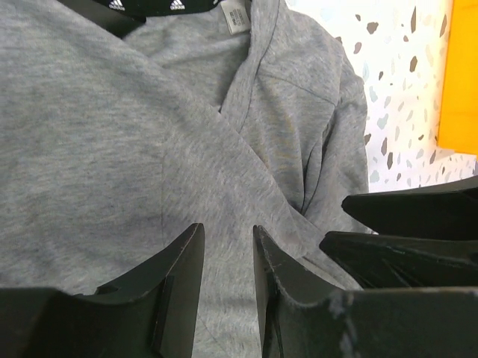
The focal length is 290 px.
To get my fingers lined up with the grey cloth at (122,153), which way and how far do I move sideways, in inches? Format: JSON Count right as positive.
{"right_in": -2.1}
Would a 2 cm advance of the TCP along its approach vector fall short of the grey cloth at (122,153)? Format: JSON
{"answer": true}
